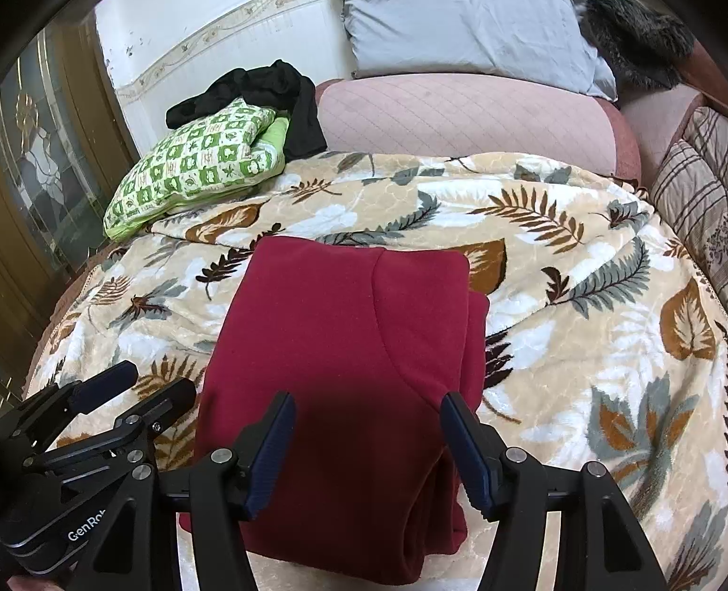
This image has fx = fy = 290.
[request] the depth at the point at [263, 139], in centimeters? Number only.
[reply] 54.8
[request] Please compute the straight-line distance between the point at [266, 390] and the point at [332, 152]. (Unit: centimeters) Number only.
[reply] 51.8
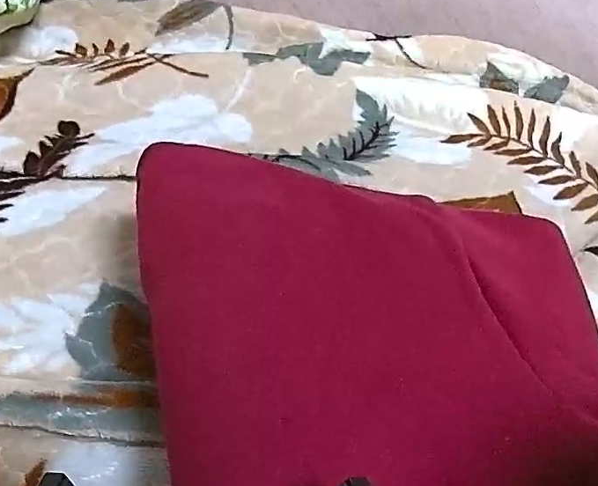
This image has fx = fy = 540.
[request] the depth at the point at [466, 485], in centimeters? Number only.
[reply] 14.7
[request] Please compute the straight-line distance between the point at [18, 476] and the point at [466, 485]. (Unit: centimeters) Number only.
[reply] 15.7
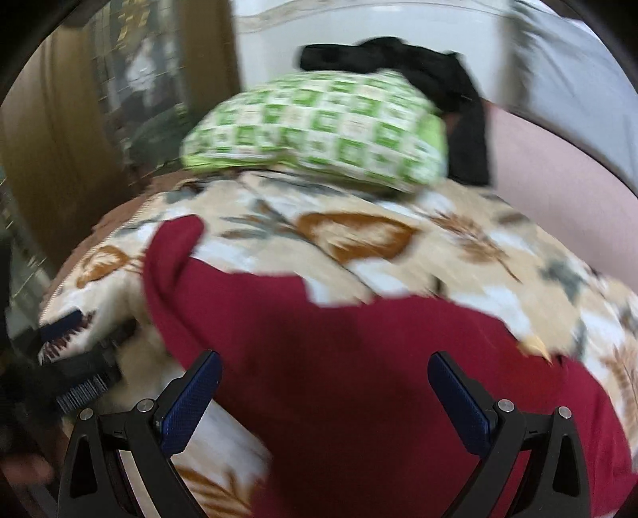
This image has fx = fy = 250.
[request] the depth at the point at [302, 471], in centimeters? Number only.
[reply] 13.3
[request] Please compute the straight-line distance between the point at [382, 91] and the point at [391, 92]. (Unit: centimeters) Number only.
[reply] 1.4
